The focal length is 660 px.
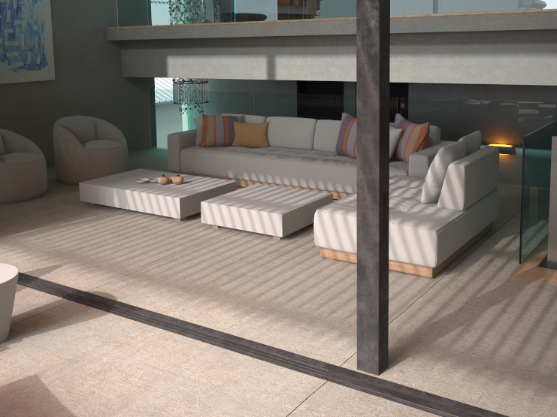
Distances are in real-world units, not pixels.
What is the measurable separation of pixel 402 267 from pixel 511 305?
2.74 feet

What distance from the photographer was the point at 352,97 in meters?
8.67

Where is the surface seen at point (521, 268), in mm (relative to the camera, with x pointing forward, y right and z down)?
(5074, 1802, 438)

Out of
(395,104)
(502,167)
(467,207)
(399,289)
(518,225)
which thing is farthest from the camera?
(395,104)

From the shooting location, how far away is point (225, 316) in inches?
169

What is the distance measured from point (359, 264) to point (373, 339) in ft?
1.28

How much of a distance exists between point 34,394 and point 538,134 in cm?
406

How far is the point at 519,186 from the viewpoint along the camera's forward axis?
7714 millimetres

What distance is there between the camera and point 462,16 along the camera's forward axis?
6.87 m

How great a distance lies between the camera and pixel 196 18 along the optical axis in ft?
29.7

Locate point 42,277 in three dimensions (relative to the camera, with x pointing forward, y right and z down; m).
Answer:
(5.01, -1.76, 0.51)

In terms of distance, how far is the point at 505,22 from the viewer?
665 centimetres

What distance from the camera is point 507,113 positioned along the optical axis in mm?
7642

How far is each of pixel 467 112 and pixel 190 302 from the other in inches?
187

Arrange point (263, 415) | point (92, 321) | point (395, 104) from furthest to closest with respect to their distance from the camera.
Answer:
point (395, 104) > point (92, 321) > point (263, 415)

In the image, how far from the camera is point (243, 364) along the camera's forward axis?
12.2 feet

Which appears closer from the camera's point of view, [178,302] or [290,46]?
[178,302]

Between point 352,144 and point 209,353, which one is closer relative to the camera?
point 209,353

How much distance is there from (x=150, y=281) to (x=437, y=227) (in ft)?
6.91

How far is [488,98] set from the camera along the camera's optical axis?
885 centimetres

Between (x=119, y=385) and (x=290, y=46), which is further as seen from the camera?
(x=290, y=46)

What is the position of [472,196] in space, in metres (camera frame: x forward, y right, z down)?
(5.34, 1.54, -0.10)

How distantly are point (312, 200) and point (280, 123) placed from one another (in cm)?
231
